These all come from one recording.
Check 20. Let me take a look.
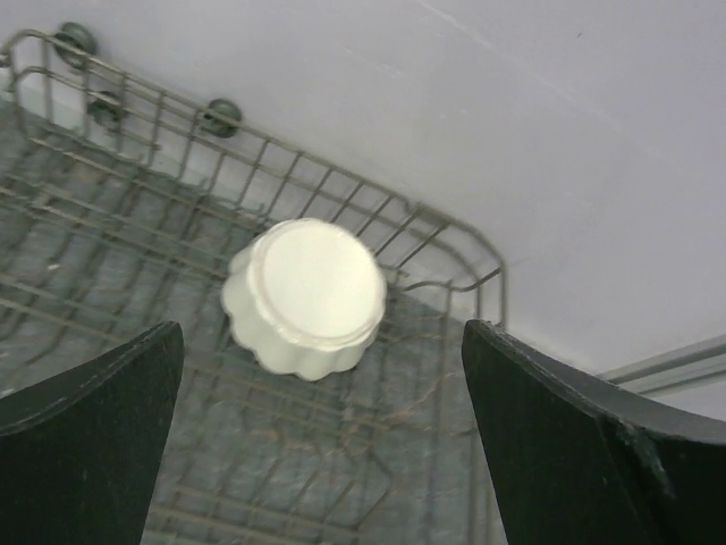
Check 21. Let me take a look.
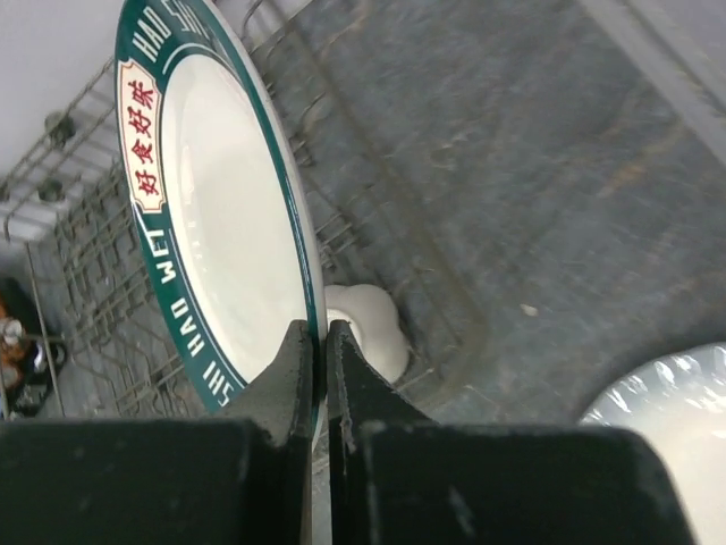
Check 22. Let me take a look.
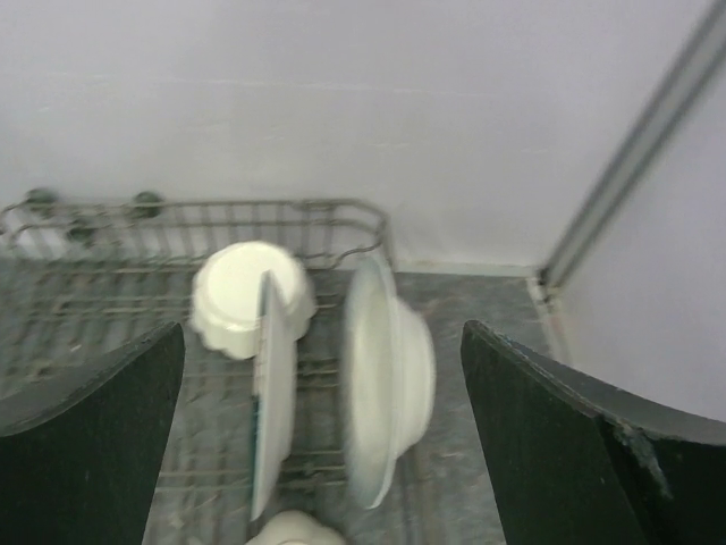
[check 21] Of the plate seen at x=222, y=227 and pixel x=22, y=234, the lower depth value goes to the plate seen at x=222, y=227.
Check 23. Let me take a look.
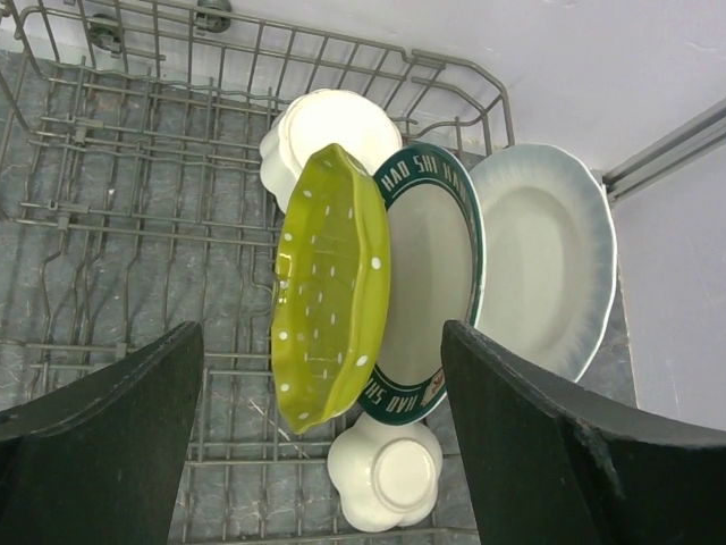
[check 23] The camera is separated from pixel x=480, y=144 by 22 inches.
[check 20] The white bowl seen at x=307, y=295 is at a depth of 15 inches.
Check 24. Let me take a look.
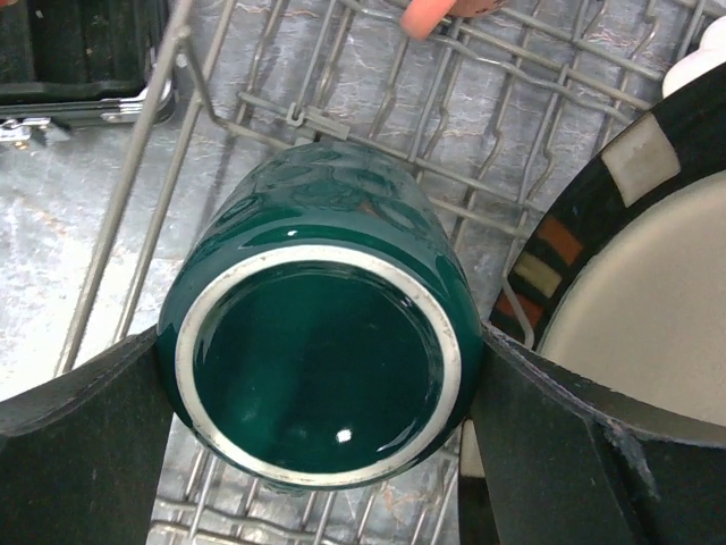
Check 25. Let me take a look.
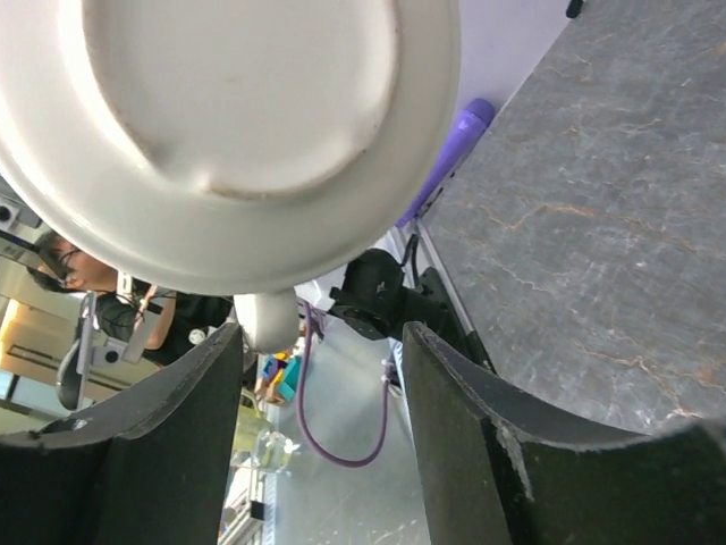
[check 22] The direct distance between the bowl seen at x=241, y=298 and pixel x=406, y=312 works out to 8 inches.
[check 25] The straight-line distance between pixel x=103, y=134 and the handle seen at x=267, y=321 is 2 inches.
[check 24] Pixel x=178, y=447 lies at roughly 9 inches from the camera.
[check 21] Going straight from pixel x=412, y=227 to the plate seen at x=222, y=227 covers 9 inches.
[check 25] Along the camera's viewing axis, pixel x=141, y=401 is 3 inches out.
